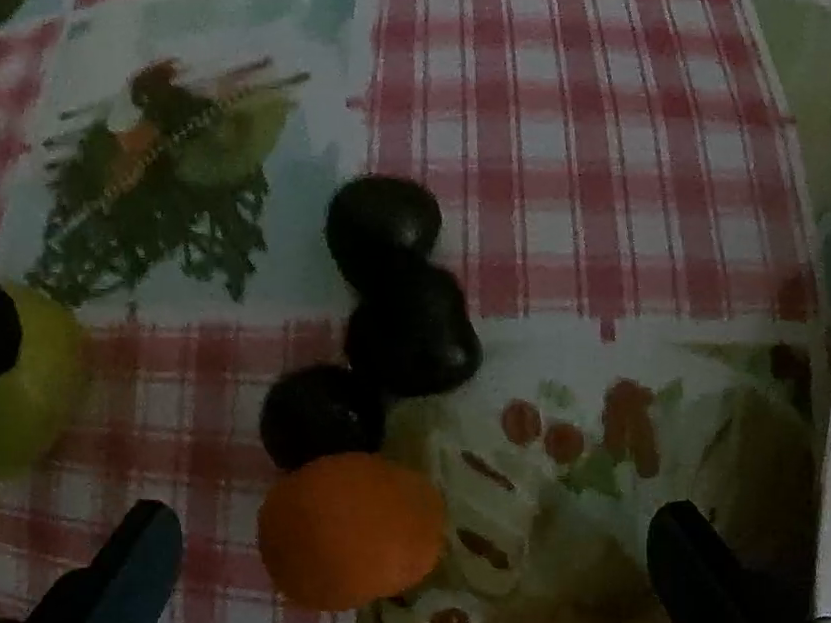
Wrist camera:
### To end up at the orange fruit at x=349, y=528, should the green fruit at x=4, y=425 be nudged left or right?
right

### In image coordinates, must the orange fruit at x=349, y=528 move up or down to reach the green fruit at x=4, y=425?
up

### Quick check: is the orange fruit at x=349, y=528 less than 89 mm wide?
yes

